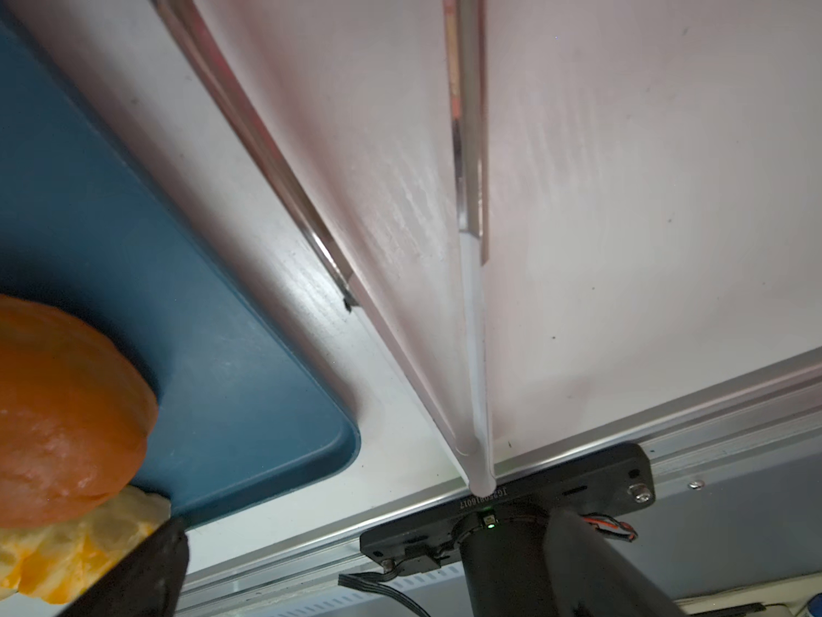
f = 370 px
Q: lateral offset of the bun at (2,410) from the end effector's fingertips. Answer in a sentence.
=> The left/right displacement of the bun at (2,410) relative to the tool tip is 11.5 cm to the left.
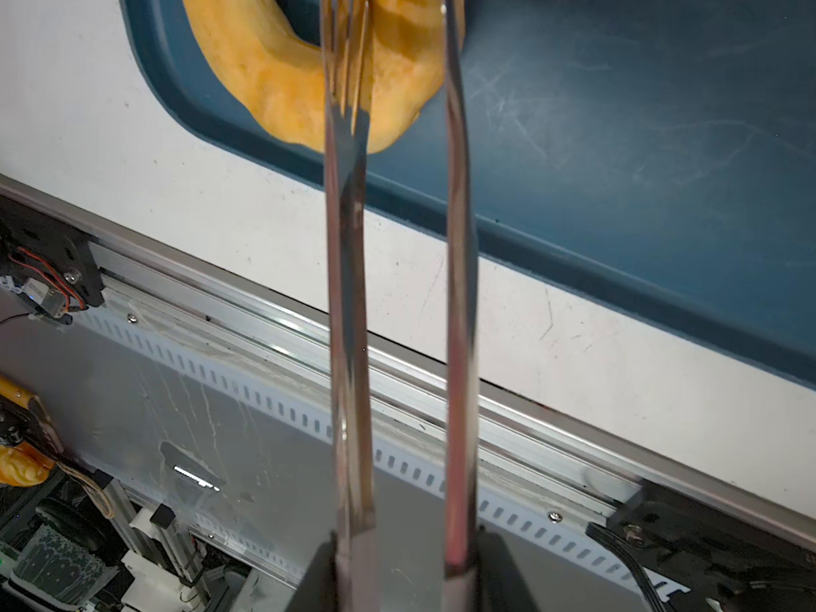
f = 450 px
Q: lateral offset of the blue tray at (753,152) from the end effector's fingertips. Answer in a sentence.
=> The left/right displacement of the blue tray at (753,152) relative to the tool tip is 11.2 cm to the right.
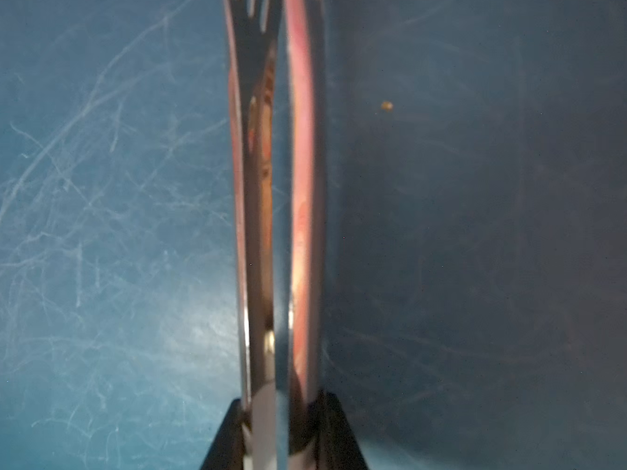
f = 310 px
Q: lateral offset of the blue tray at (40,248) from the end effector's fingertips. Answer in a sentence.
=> The left/right displacement of the blue tray at (40,248) relative to the tool tip is 9.6 cm to the left.
